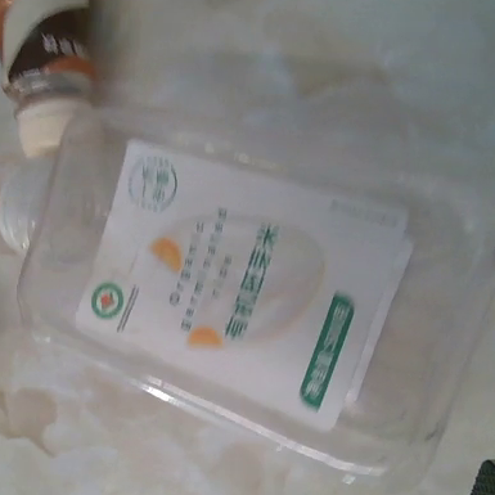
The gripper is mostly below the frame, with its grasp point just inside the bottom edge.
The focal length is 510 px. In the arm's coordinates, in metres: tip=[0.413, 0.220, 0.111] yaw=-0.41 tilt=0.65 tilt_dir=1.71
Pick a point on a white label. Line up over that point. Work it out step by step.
White label: pixel (255, 282)
Going straight down, the gripper lands at: (290, 440)
Gap right in the picture ≈ -0.009 m
Gap up in the picture ≈ 0.043 m
Picture right, in the arm's axes = (cos(yaw), sin(yaw)) = (cos(-0.41), sin(-0.41)) = (0.917, -0.399)
Picture up, in the arm's axes = (-sin(yaw), cos(yaw)) = (0.399, 0.917)
Move = gap right × picture right + gap up × picture up = -0.009 × (0.917, -0.399) + 0.043 × (0.399, 0.917) = (0.009, 0.043) m
Goal = tip + move = (0.413, 0.220) + (0.009, 0.043) = (0.422, 0.263) m
Distance to move = √(0.009² + 0.043²) = 0.044 m
Lined up before the move (within 0.02 m)? 0.044 ≥ 0.02, so no
